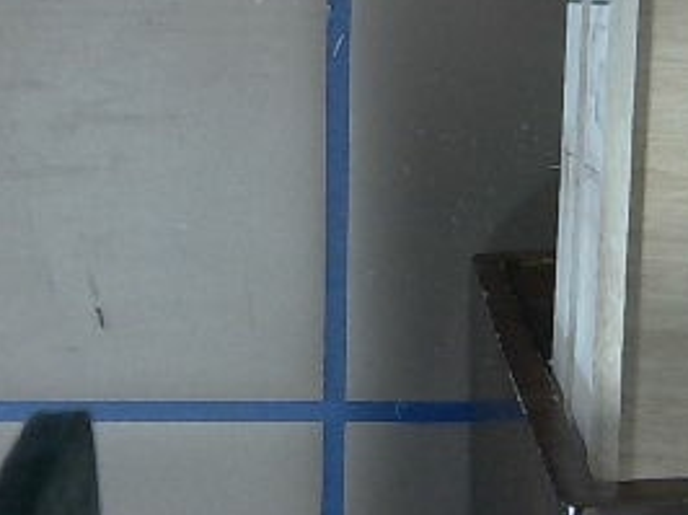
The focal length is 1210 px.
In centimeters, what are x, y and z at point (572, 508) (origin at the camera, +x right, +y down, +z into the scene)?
(6.1, 6.6, 32.9)

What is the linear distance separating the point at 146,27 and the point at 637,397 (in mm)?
243

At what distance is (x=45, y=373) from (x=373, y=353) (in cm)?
14.3

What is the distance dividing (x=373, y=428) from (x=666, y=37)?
239 millimetres

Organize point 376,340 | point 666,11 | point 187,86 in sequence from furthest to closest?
point 376,340 > point 187,86 > point 666,11

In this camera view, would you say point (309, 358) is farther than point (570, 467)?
Yes

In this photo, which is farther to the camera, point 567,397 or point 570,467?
point 567,397

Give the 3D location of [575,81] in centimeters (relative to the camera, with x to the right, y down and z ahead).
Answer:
(7.5, -5.7, 38.6)

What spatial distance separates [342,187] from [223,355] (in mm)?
91

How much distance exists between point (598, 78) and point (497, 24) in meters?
0.137

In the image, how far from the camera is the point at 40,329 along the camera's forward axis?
53.2 cm

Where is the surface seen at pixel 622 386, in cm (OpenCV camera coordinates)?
(9.1, 4.2, 40.0)

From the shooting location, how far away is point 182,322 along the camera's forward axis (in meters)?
0.531

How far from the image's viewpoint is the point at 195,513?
0.558 meters

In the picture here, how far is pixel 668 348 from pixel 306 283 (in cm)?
17.8

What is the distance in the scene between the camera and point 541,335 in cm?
44.3

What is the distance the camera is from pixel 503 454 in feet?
1.453

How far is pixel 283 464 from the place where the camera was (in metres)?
0.551

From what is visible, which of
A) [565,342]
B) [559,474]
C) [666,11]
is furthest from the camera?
[565,342]

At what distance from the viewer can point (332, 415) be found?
0.544 m

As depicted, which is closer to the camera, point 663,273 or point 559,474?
point 559,474

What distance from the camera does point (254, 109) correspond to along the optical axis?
0.502 m

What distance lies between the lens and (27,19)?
490 millimetres
